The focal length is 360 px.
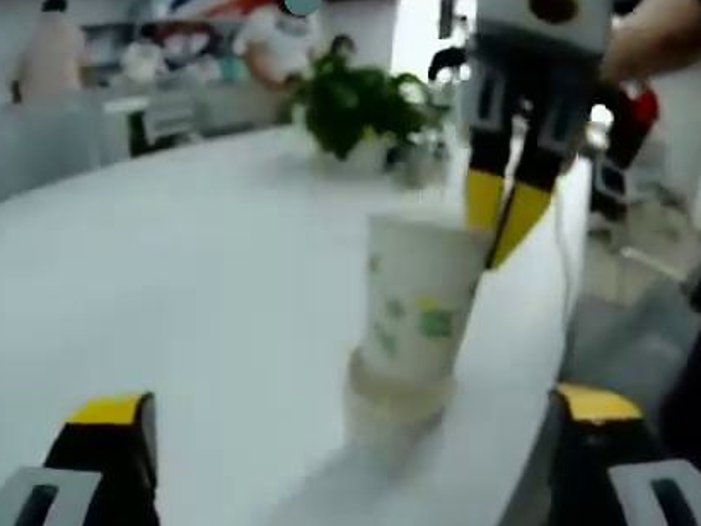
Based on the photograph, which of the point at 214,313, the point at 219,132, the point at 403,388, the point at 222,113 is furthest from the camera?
the point at 222,113

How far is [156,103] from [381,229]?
291.0cm

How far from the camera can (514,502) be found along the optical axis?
0.786 feet

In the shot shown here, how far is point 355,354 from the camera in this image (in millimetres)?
234

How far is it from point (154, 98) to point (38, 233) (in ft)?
7.643

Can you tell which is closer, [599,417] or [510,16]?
[599,417]

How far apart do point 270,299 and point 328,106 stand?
0.517 metres

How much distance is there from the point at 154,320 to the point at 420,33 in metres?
5.953

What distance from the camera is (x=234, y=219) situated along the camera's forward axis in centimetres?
64.0

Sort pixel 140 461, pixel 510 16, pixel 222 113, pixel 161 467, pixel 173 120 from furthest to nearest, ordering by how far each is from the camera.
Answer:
pixel 222 113
pixel 173 120
pixel 161 467
pixel 510 16
pixel 140 461

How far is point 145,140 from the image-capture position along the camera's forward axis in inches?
94.07

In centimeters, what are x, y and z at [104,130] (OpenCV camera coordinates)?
(-76.9, -40.2, 89.0)

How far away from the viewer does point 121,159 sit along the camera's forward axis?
7.634 ft

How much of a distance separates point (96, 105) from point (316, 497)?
1174 mm

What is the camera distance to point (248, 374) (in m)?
0.340

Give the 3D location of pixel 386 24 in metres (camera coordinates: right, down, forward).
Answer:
(0.621, -3.936, 5.091)

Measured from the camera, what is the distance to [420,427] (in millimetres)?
204

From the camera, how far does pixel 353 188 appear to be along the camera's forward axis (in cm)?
81.9

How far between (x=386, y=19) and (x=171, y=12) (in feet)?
11.309

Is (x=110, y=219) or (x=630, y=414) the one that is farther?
(x=110, y=219)

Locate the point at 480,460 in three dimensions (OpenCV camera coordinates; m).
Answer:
(0.113, 0.173, 0.269)

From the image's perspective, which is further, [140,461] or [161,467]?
[161,467]

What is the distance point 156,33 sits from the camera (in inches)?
144.47
